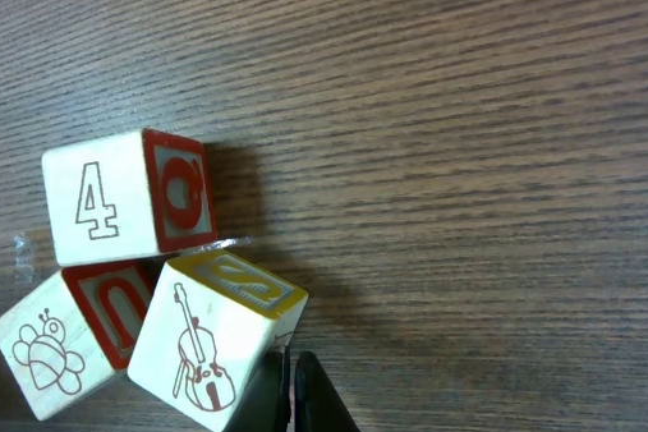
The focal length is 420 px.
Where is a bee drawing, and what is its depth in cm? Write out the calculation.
Position in the image: (55, 364)
Opposite edges: (27, 325), (76, 392)
Size in pixels = √((76 − 27)² + (392 − 325)²) = 83 px
Actual size ≈ 2.2 cm
Depth = focal length × actual size ÷ size in pixels = 420 × 2.2 ÷ 83 = 11.1 cm
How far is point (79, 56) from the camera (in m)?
0.133
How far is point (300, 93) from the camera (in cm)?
11.2
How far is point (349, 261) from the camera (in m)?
0.111
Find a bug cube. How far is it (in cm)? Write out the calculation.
Position in the image: (67, 334)
Opposite edges: (49, 279), (113, 378)
Size in pixels = √((113 − 49)² + (378 − 279)²) = 118 px
Actual size ≈ 2.9 cm
Depth = focal length × actual size ÷ size in pixels = 420 × 2.9 ÷ 118 = 10.3 cm
